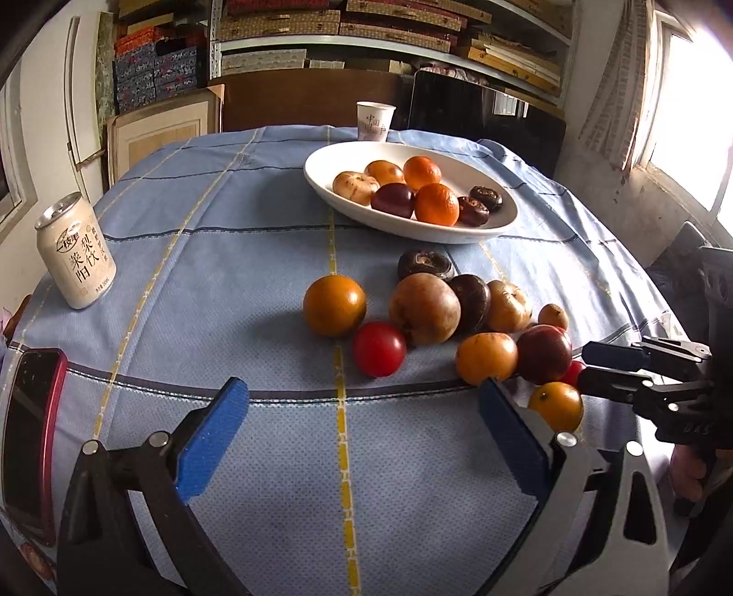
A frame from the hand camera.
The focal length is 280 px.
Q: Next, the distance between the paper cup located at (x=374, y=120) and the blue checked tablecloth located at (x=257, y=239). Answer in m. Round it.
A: Estimated: 0.35 m.
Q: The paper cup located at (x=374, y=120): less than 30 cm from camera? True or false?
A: False
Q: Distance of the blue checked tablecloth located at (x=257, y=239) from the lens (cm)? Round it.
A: The blue checked tablecloth located at (x=257, y=239) sits about 24 cm away.
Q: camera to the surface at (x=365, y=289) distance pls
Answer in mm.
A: The depth is 207 mm.
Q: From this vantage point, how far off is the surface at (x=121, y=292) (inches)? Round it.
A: Somewhere near 7 in.
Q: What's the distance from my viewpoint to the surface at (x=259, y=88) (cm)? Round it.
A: About 92 cm.
